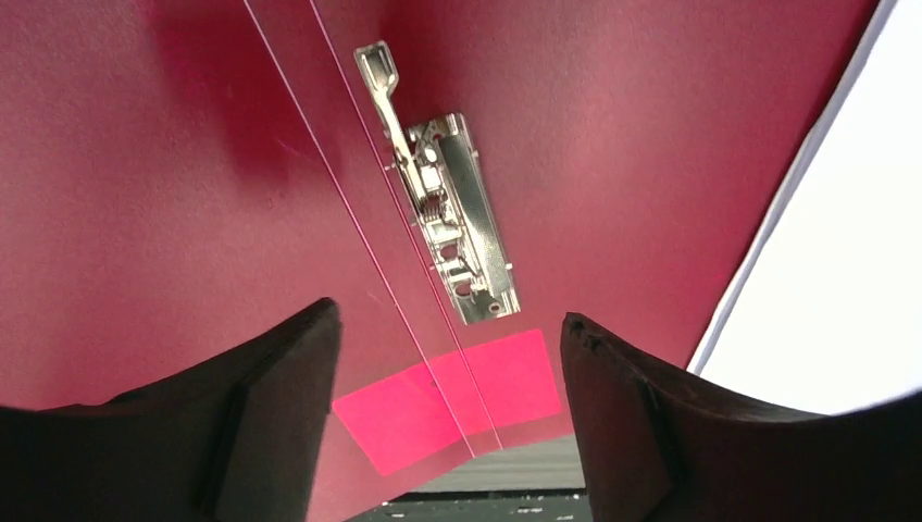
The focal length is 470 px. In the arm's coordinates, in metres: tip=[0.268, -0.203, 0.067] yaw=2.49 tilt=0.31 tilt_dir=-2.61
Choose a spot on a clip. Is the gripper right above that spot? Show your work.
Clip: at (451, 218)
Spot straight below the gripper: (435, 230)
Error right in the picture ~ 0.007 m
Error up in the picture ~ 0.005 m
Picture right, in the arm's axes = (cos(yaw), sin(yaw)) = (cos(2.49), sin(2.49)) = (-0.795, 0.606)
Picture up, in the arm's axes = (-sin(yaw), cos(yaw)) = (-0.606, -0.795)
Move = error right * picture right + error up * picture up = 0.007 * (-0.795, 0.606) + 0.005 * (-0.606, -0.795) = (-0.009, 0.000) m
Target = tip + move = (0.268, -0.203) + (-0.009, 0.000) = (0.259, -0.203) m
Distance to move = sqrt((-0.009)**2 + 0.000**2) = 0.009 m
Lined up (within 0.02 m)? 0.009 < 0.02, so yes
